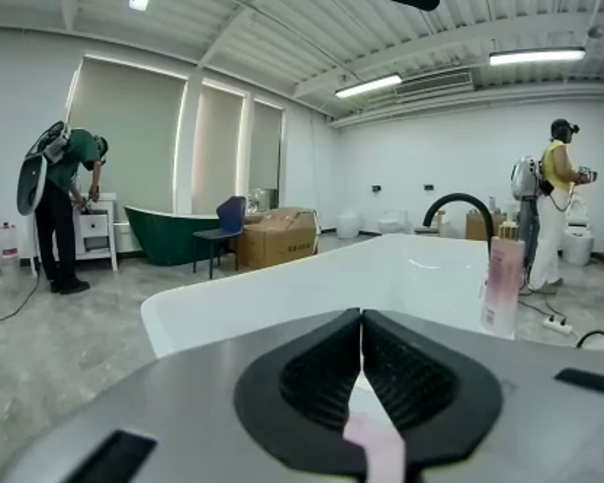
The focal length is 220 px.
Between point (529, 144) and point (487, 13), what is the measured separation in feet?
7.246

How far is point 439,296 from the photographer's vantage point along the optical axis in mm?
1202

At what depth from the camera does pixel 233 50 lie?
8.230 feet

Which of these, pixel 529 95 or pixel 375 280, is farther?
pixel 529 95

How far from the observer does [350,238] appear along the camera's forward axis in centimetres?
453.7

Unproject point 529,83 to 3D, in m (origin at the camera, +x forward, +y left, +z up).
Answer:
(1.705, -3.596, 2.508)

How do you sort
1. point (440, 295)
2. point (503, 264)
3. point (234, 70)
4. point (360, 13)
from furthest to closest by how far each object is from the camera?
point (234, 70)
point (360, 13)
point (440, 295)
point (503, 264)

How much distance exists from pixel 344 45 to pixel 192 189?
309.3cm

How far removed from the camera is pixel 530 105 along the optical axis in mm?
1789

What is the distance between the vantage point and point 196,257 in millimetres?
2805

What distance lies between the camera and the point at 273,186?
170.00 inches

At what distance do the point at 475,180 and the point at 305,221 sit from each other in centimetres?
297.4

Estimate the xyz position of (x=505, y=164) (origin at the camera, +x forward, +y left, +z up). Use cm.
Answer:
(239.3, -325.8, 115.4)

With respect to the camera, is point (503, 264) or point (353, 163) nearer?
point (503, 264)

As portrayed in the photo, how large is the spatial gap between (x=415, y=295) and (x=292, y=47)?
3403 millimetres

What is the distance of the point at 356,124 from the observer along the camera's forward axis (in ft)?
14.821

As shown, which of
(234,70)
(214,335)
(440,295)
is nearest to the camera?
(214,335)

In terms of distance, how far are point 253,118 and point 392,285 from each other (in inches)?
143.98

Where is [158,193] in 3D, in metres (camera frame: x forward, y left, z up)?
(3.034, 2.111, 0.612)

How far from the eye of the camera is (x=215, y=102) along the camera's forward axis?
10.484 ft

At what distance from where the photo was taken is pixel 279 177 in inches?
169.13

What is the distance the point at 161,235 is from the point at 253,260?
111.0 cm
